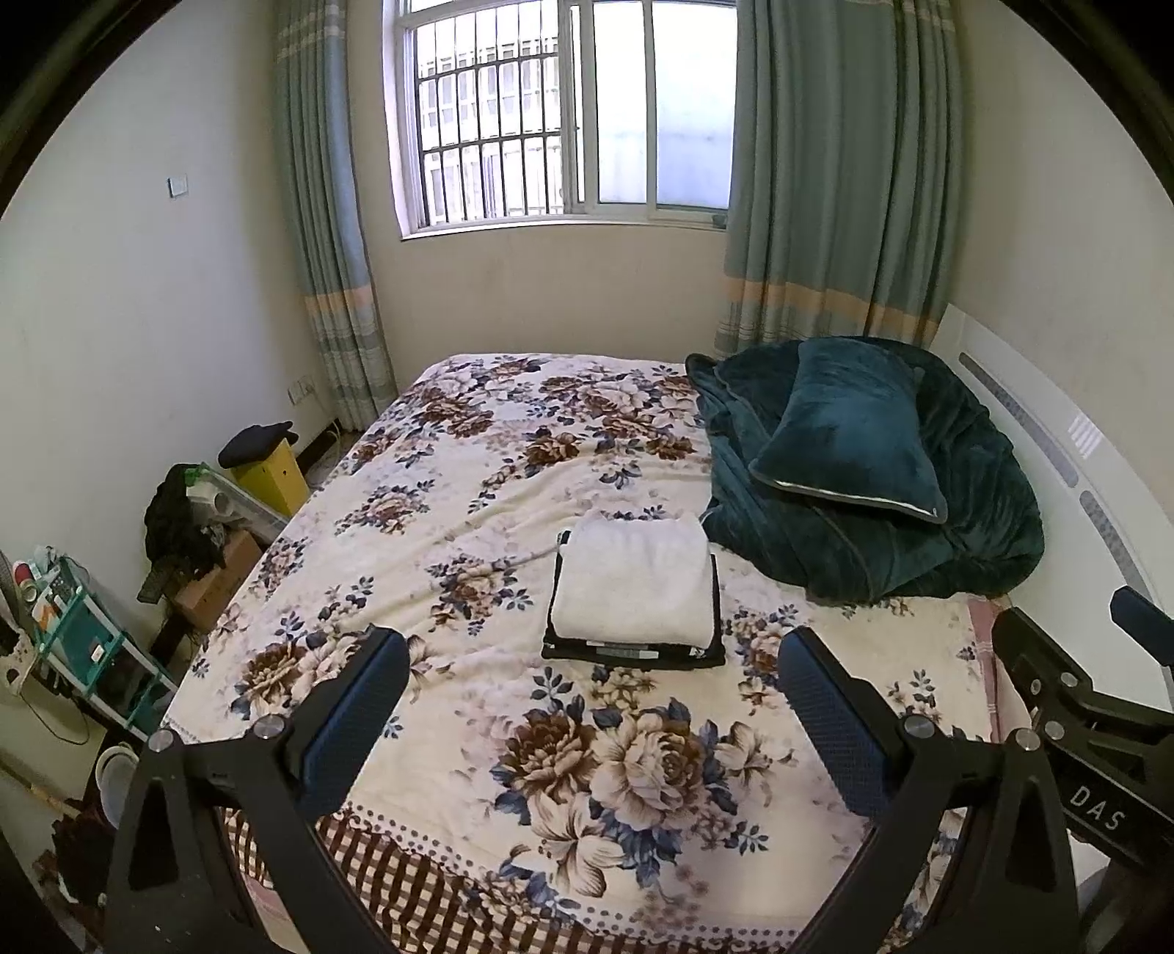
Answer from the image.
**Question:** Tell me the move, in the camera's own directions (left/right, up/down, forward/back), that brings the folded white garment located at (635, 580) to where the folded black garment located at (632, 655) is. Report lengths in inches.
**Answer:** left: 0.2 inches; down: 5.0 inches; back: 0.2 inches

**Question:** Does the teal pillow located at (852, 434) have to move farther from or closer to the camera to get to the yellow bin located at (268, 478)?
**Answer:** farther

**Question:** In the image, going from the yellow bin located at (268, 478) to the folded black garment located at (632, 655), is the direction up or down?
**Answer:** down

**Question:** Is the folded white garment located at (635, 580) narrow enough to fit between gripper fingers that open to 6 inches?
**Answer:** no

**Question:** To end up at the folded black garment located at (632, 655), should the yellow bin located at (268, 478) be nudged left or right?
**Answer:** right

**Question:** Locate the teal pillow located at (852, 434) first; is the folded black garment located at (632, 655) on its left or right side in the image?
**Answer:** left

